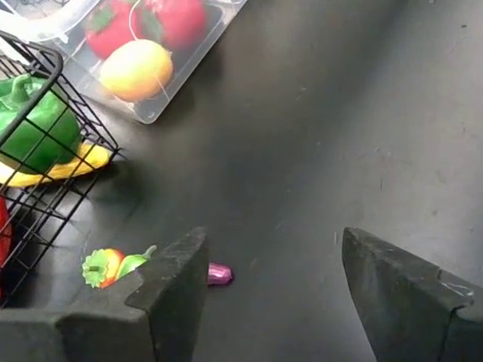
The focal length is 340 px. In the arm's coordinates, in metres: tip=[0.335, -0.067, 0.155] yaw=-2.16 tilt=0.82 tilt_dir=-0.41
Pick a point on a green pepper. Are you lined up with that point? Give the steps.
Green pepper: pixel (1, 98)
Where the gripper would land, going straight down: (303, 300)
Error right in the picture ≈ -0.224 m
Error up in the picture ≈ 0.148 m
Picture right, in the arm's axes = (cos(yaw), sin(yaw)) = (cos(-2.16), sin(-2.16)) = (-0.556, -0.831)
Picture up, in the arm's axes = (-sin(yaw), cos(yaw)) = (0.831, -0.556)
Move = error right × picture right + error up × picture up = -0.224 × (-0.556, -0.831) + 0.148 × (0.831, -0.556) = (0.248, 0.104) m
Goal = tip + move = (0.335, -0.067) + (0.248, 0.104) = (0.583, 0.037) m
Distance to move = √(0.248² + 0.104²) = 0.269 m
Lined up (within 0.02 m)? 0.269 ≥ 0.02, so no
